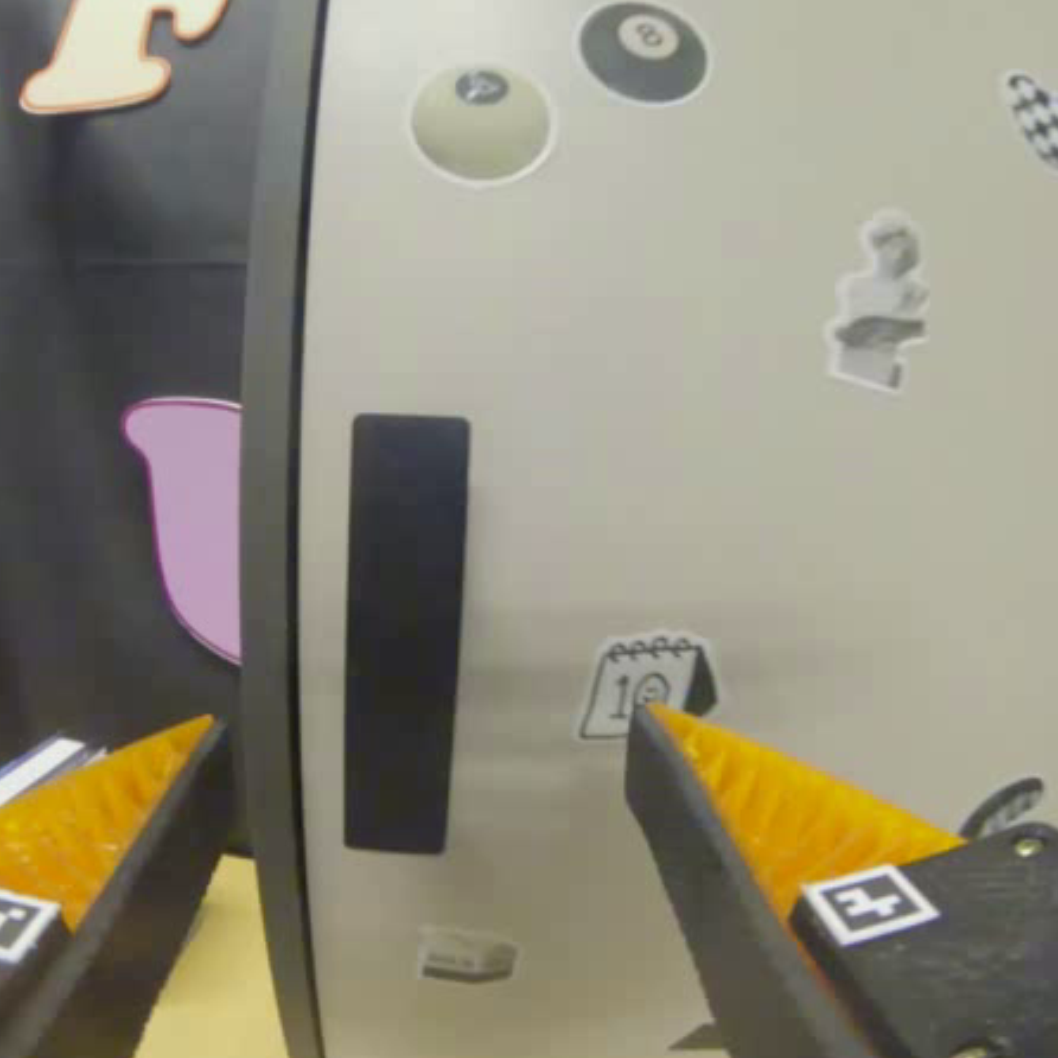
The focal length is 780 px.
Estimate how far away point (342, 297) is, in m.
0.213
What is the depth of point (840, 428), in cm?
20.7
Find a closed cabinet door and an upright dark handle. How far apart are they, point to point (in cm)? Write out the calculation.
Closed cabinet door: pixel (750, 485), depth ≈ 20.9 cm
Upright dark handle: pixel (404, 629), depth ≈ 21.4 cm
Offset in the image plane ≈ 11.0 cm
Depth offset = 21.4 - 20.9 = 0.5 cm
Distance = sqrt(offset in the image plane^2 + depth offset^2) = sqrt(11.0^2 + 0.5^2) = 11.0 cm
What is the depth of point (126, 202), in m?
0.681
